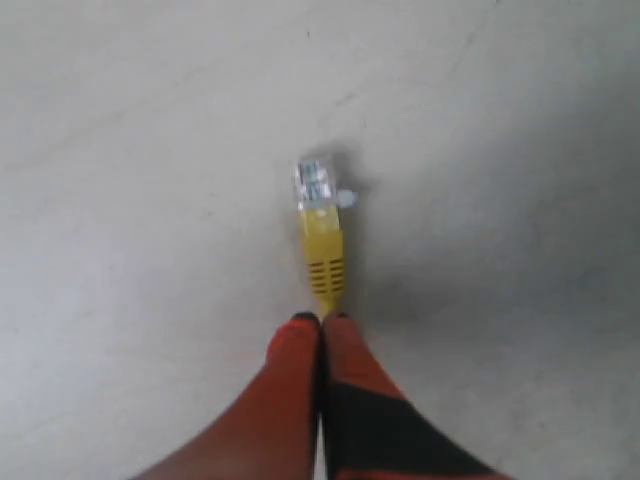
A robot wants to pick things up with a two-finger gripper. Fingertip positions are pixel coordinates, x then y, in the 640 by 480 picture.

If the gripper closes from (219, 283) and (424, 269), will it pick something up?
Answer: Yes

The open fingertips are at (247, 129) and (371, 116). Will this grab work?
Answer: No

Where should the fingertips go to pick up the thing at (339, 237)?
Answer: [[257, 232], [391, 224]]

